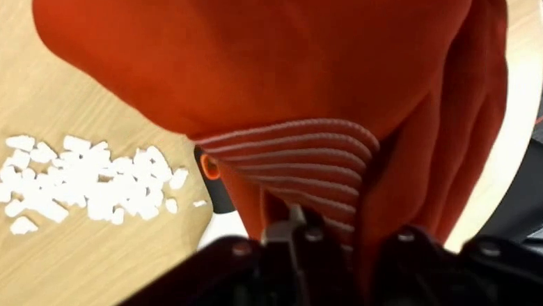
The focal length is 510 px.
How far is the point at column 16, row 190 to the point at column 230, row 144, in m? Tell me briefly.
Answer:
It comes to 0.573 m.
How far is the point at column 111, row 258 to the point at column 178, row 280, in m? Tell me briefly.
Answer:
It comes to 0.649 m.
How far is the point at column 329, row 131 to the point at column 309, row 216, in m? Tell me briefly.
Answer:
It comes to 0.025 m.
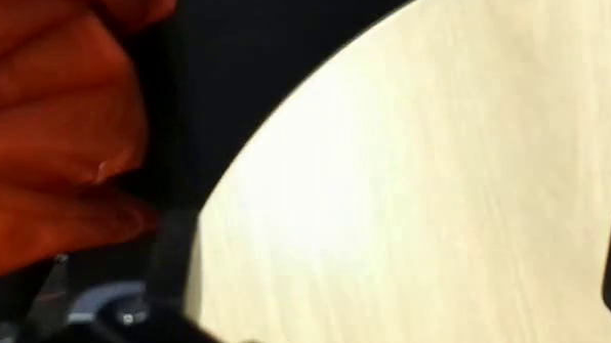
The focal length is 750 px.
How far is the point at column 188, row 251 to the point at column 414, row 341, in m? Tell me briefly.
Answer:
It comes to 0.531 m.
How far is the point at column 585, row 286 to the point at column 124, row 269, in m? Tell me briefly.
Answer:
It comes to 0.508 m.
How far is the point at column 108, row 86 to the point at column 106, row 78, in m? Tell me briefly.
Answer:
It comes to 0.008 m.
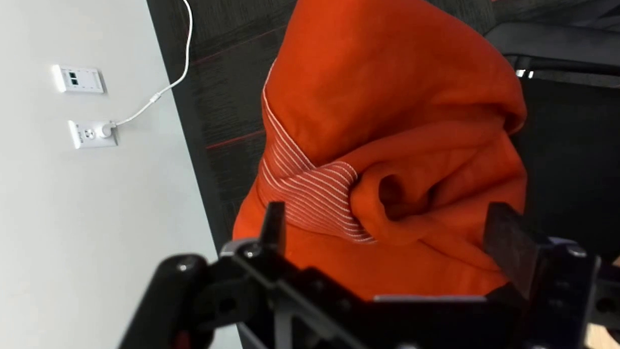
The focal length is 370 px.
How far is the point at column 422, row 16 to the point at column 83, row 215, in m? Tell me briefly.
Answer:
It comes to 0.968 m.
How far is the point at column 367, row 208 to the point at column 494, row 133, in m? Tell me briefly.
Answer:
It comes to 0.285 m.
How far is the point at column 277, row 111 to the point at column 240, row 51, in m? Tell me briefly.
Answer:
It comes to 1.175 m.
